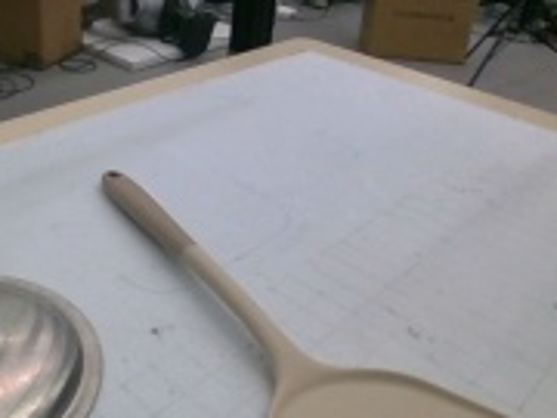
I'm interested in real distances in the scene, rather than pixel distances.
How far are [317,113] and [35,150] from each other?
0.278 m

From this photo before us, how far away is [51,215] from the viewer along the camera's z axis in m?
0.448

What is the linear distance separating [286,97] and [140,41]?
2.174 m

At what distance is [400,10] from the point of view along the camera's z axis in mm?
2969

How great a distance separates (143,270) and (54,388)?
0.357 feet

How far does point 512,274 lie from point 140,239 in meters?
0.244

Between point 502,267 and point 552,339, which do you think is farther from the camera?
point 502,267

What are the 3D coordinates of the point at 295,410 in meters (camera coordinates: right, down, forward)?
(0.006, 0.094, 0.332)

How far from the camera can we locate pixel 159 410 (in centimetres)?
32.5

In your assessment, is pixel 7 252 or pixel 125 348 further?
pixel 7 252

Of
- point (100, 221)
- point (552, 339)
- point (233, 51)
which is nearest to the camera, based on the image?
point (552, 339)

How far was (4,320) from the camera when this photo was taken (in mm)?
345

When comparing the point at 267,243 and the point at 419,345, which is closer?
the point at 419,345

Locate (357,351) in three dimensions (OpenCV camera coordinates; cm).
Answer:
(4.0, 7.6, 38.3)

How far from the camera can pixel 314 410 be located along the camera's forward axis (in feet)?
1.092

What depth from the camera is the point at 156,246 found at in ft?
1.434

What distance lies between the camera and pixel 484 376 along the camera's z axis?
0.383 m

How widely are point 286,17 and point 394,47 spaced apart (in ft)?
2.179

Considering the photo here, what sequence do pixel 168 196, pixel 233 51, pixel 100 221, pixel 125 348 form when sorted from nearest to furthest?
pixel 125 348, pixel 100 221, pixel 168 196, pixel 233 51

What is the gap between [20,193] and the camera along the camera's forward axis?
0.465m

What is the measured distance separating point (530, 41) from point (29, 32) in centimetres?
249.8

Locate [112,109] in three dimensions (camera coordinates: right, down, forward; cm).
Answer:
(-15.7, -9.3, 61.5)

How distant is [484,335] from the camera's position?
0.411 meters
